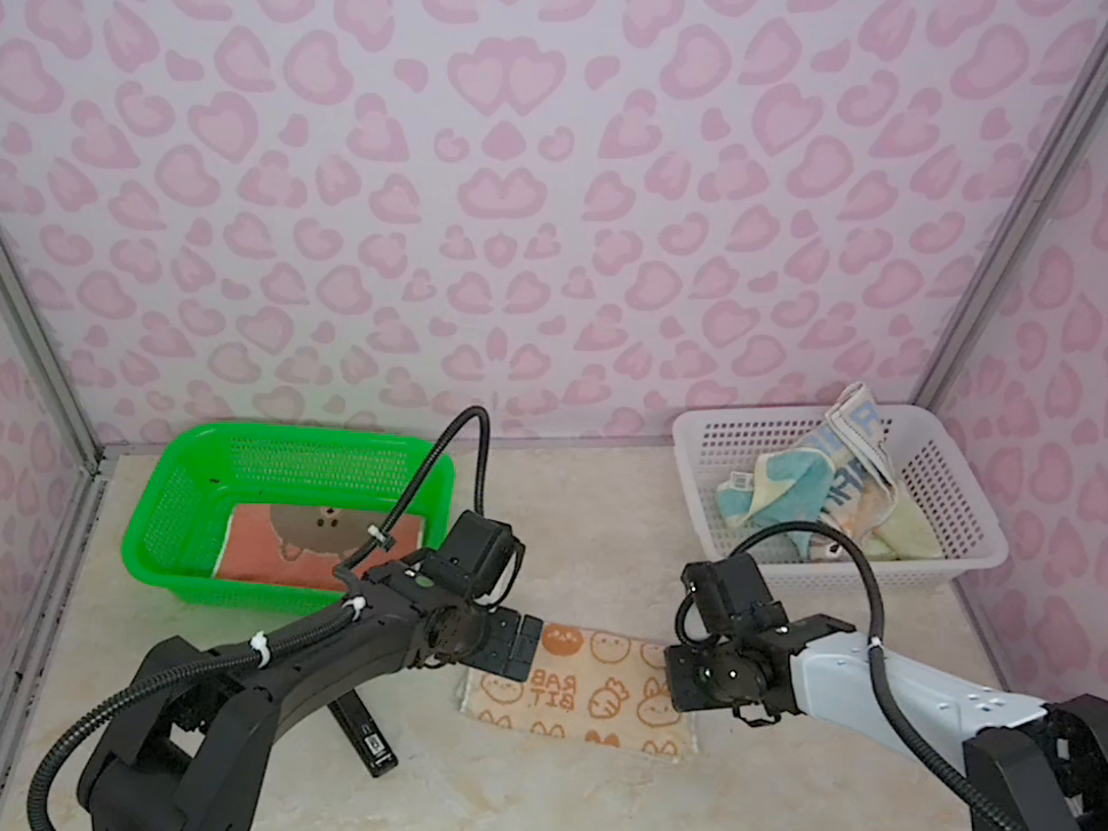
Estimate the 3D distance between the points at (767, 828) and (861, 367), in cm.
64.7
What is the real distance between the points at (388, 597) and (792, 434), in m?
0.712
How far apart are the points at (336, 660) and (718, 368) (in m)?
0.799
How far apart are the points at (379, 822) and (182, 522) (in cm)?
46.8
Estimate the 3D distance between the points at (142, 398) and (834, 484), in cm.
93.7
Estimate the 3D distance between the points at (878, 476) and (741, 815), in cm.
47.4
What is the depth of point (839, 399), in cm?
110.7
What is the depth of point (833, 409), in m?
1.087
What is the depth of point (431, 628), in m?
0.673
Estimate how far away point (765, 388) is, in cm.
119.7
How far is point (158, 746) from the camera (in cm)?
53.3
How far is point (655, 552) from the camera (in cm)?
111.4
